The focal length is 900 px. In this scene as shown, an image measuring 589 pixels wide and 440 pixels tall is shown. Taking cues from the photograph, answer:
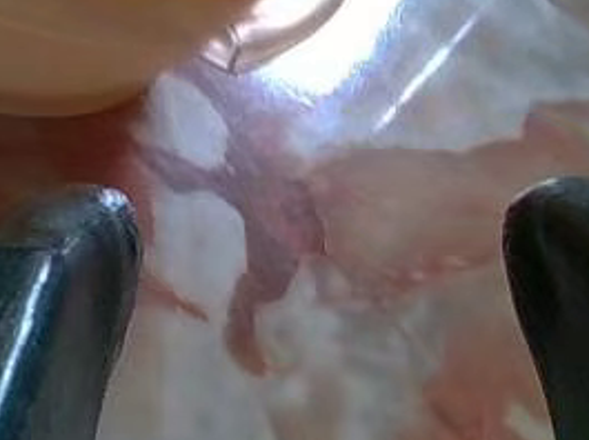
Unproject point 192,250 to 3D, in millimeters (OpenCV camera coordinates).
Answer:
(-20, 6, 175)

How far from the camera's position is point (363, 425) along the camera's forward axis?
172 millimetres

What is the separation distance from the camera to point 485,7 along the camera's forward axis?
0.926ft

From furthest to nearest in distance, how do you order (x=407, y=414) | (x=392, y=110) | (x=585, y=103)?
(x=585, y=103) > (x=392, y=110) > (x=407, y=414)

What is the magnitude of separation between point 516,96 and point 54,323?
213mm

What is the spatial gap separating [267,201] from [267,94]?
0.104 feet

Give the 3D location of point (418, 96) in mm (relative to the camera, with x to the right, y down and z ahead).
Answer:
(33, -33, 239)

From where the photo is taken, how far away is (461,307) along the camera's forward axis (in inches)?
7.99

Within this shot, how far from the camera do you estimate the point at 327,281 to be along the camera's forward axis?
0.188m

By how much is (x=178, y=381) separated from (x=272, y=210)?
4.7cm

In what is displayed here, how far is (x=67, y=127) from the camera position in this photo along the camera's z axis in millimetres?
175

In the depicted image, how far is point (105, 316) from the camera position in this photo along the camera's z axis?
9.7 centimetres

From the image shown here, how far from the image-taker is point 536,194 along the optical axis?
0.099 m

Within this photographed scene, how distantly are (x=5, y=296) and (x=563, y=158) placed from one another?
21.1 cm

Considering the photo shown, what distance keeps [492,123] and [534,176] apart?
0.019 m

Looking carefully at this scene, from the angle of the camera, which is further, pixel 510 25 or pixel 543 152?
pixel 510 25

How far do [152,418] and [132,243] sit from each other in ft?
0.163

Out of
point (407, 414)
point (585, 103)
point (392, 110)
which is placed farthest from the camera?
point (585, 103)

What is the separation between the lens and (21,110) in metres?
0.169

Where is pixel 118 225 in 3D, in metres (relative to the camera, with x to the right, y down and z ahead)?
(-0.021, 0.001, 0.104)

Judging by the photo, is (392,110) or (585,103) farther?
(585,103)

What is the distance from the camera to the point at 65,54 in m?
0.142

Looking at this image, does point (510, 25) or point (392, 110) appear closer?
point (392, 110)
